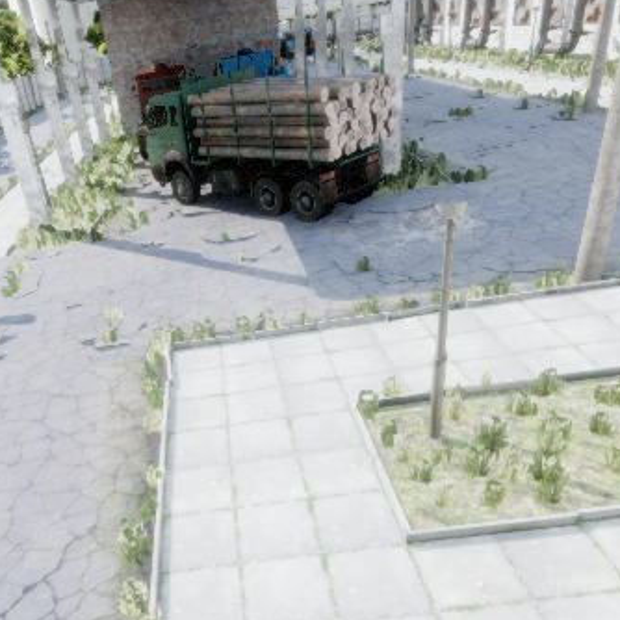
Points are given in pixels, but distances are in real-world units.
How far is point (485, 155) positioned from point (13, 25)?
72.2 metres

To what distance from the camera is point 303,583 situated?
21.3 ft

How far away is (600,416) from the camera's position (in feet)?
28.7

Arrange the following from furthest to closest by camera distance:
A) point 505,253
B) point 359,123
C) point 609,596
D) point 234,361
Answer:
point 359,123 → point 505,253 → point 234,361 → point 609,596

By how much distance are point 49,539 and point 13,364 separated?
5.96 m

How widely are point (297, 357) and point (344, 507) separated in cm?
424

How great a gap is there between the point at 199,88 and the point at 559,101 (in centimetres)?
1937

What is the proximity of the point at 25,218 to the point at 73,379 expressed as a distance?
15.5 metres

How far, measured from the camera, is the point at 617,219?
16.8m

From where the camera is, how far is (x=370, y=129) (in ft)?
62.6

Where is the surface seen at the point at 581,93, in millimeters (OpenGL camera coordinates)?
(12389, 9729, -33611)

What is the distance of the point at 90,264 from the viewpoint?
17.7 meters

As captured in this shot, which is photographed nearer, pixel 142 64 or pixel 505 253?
pixel 505 253

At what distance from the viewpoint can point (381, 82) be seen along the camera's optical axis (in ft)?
61.7

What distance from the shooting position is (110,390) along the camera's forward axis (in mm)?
10749

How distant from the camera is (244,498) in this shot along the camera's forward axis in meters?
7.86

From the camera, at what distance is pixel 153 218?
2178 cm

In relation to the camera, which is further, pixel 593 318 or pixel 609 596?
pixel 593 318

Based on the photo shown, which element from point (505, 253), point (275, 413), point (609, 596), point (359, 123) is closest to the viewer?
point (609, 596)

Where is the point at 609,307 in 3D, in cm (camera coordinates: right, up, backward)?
(541, -12, -1247)

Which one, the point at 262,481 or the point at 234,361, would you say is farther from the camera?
the point at 234,361

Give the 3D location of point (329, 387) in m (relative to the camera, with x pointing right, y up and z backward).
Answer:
(0.29, -1.38, -10.42)

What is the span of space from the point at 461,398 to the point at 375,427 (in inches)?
52.4
